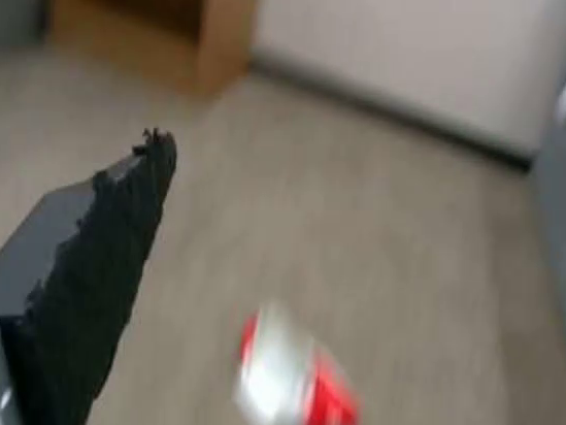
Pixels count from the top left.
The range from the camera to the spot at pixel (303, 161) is 110.7 cm.
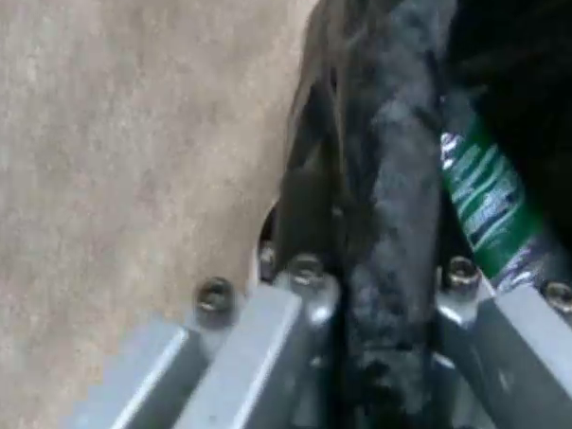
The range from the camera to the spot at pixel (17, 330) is 30.5 cm.
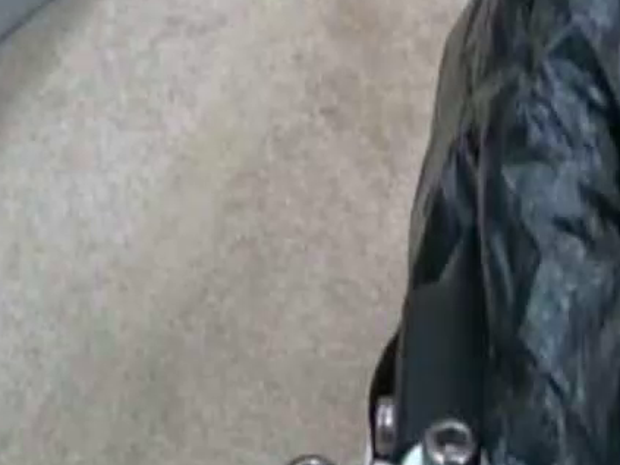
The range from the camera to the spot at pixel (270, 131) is 52.3 cm.
